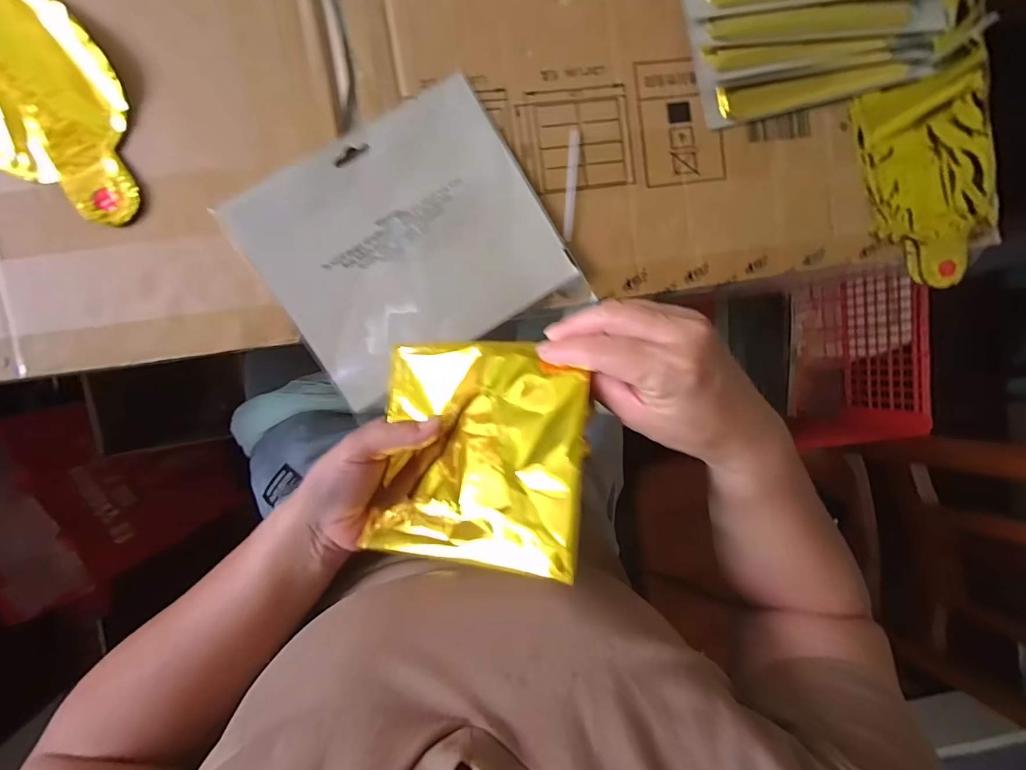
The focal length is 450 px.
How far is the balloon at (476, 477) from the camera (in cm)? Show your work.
Endpoints: (506, 341), (469, 563)
Actual span ≈ 13.5 cm
Apparent span = sqrt((506 - 469)^2 + (563 - 341)^2) = 225 px
Distance from the camera = focal length * actual span / apparent span = 450 * 13.5 / 225 = 27.0 cm
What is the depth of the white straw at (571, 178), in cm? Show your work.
Endpoints: (575, 127), (567, 243)
Actual span ≈ 8.7 cm
Apparent span = sqrt((575 - 567)^2 + (243 - 127)^2) = 116 px
Distance from the camera = focal length * actual span / apparent span = 450 * 8.7 / 116 = 33.7 cm
